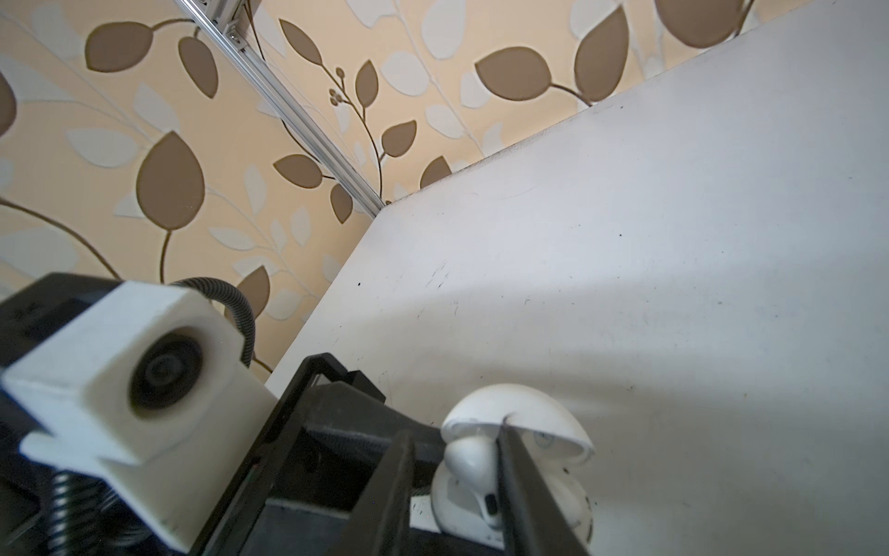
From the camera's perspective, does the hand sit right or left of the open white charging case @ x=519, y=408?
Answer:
Left.
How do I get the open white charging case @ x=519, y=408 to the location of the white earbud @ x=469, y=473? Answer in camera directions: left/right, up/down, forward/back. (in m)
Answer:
Left 0.016 m, then down 0.013 m, then back 0.009 m.
